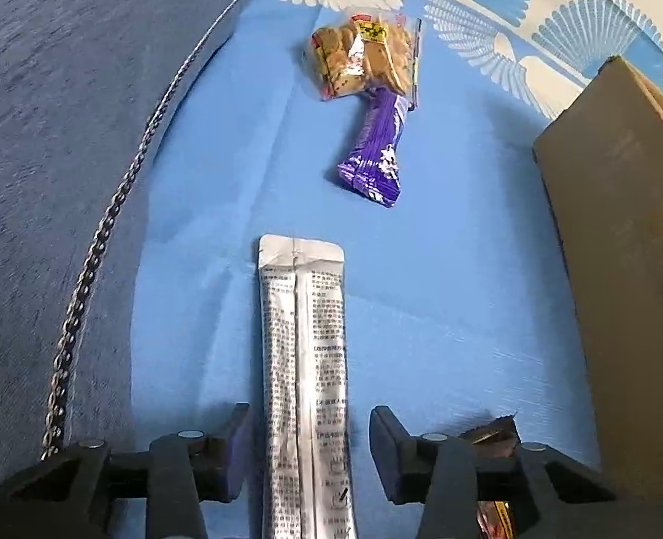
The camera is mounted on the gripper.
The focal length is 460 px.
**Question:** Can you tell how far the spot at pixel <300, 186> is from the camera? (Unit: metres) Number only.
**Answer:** 0.247

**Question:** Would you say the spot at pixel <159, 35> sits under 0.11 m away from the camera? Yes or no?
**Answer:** No

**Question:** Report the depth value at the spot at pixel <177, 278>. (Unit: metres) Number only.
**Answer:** 0.187

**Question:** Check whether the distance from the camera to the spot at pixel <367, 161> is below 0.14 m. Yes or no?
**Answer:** No

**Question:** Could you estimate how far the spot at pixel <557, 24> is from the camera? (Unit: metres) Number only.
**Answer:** 0.500

